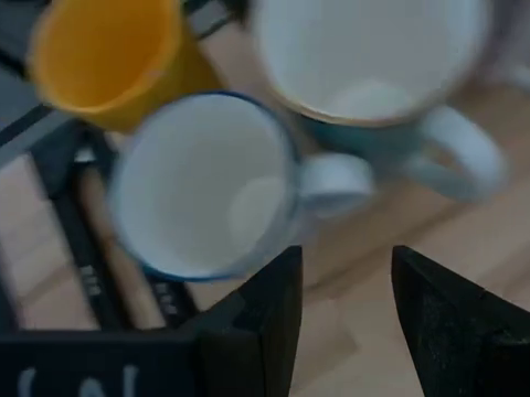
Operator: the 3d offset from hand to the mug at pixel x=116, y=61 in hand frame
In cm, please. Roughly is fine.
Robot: left by 14 cm / up by 6 cm / forward by 15 cm
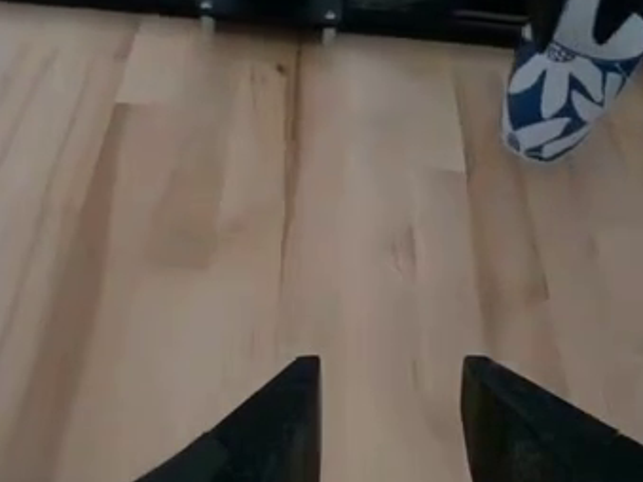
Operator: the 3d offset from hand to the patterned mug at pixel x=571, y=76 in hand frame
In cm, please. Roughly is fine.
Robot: right by 14 cm / up by 5 cm / forward by 35 cm
